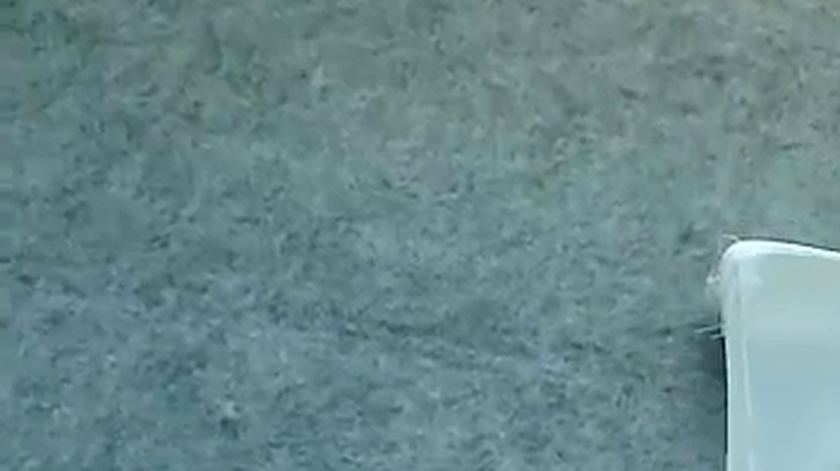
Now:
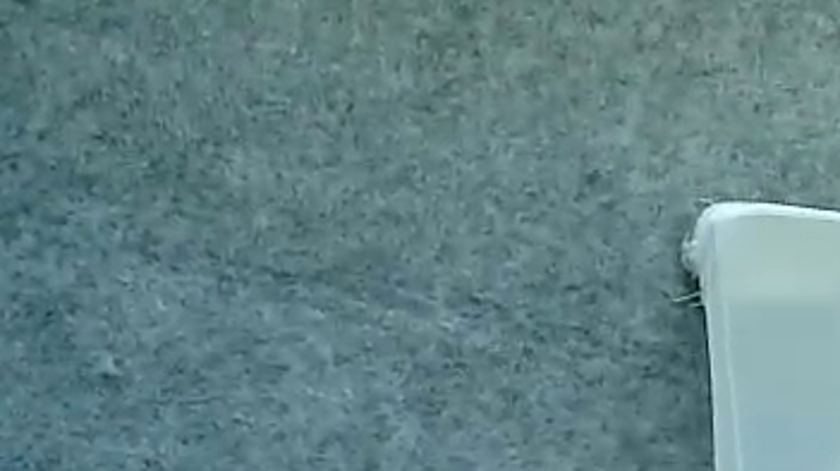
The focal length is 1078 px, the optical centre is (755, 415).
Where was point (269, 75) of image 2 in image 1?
[399, 166]
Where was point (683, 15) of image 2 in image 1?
[764, 104]
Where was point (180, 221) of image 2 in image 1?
[309, 285]
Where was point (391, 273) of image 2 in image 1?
[499, 323]
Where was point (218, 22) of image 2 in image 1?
[357, 126]
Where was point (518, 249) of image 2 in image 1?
[621, 298]
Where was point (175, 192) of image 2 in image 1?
[307, 261]
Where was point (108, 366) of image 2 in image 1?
[228, 413]
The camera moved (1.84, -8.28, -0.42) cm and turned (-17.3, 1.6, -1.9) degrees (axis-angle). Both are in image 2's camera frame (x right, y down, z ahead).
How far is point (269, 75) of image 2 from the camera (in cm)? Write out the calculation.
In image 1: (399, 166)
Lens distortion: small
With the camera's turn undone = (399, 166) rotated by (17.3, -1.6, 1.9) degrees = (331, -235)
Shift in y = -235 − 75 = -310 px
Pixels from centre = -235 − 415 = -650 px
Depth = (focal length × move down − pixels from centre × move ahead) / shift = (1078 × (-8.28) − (-650) × (-0.42)) / (-310) = (-8925.84 − 273) / (-310) = -9198.84 / (-310) = 29.7 cm
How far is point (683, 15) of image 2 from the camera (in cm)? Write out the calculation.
In image 1: (764, 104)
Lens distortion: small
With the camera's turn undone = (764, 104) rotated by (17.3, -1.6, 1.9) degrees = (751, -296)
Shift in y = -296 − 15 = -311 px
Pixels from centre = -296 − 415 = -711 px
Depth = (focal length × move down − pixels from centre × move ahead) / shift = (1078 × (-8.28) − (-711) × (-0.42)) / (-311) = (-8925.84 − 298.62) / (-311) = -9224.46 / (-311) = 29.7 cm
